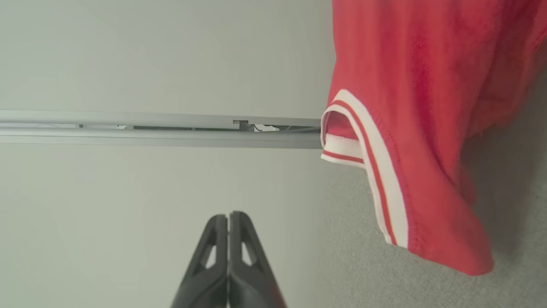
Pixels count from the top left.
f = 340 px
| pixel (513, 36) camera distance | 0.182 meters |
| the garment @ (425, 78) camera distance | 0.192 meters |
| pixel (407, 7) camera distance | 0.208 meters |
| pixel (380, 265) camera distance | 0.304 meters |
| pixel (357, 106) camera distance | 0.247 meters |
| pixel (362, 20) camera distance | 0.243 meters |
